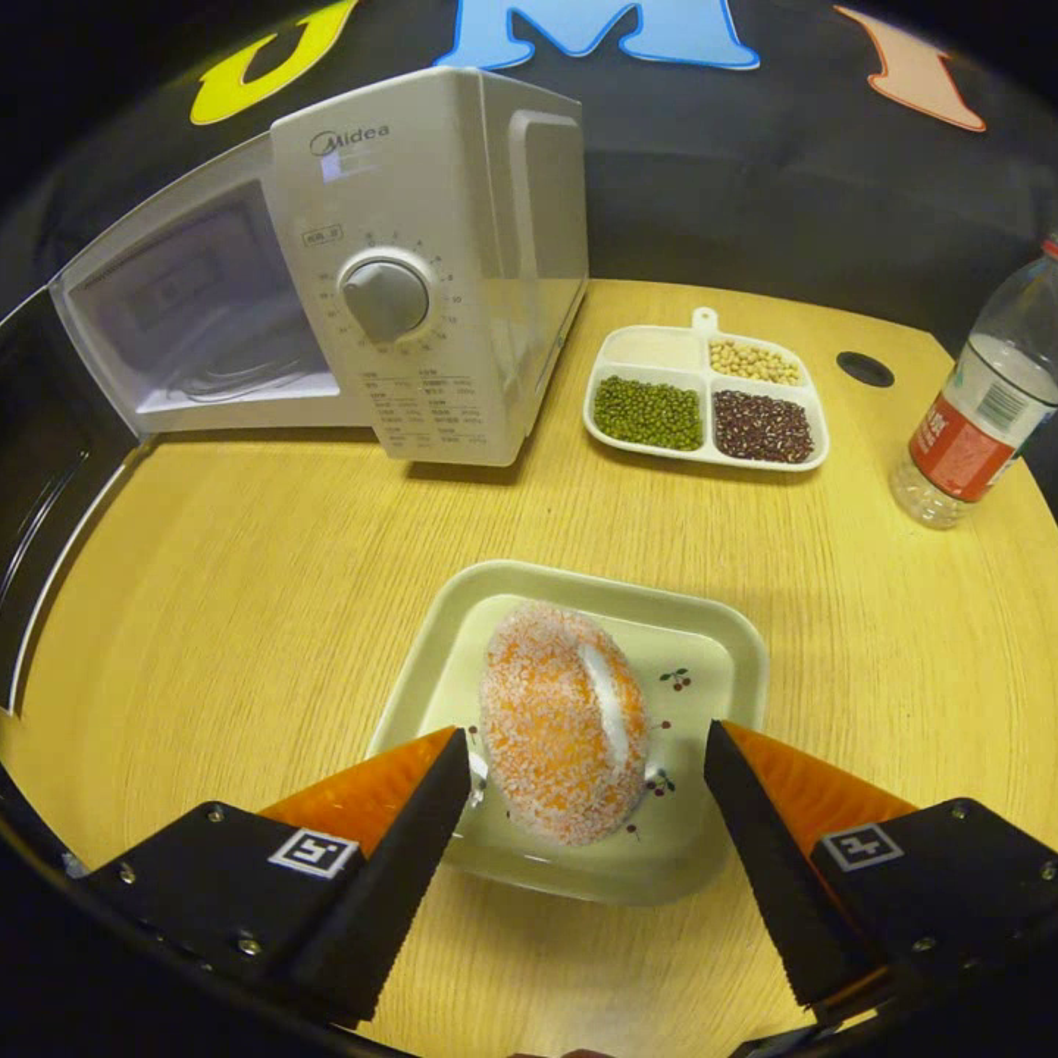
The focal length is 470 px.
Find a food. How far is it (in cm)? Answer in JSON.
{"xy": [644, 413], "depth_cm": 28.6}
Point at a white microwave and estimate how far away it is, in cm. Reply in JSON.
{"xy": [337, 284], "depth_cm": 14.9}
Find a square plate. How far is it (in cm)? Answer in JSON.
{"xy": [689, 641], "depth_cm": 21.0}
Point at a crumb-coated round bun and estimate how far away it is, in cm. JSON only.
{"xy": [559, 766], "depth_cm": 14.1}
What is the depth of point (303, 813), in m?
0.080
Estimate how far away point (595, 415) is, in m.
0.287
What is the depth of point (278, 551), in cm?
24.2
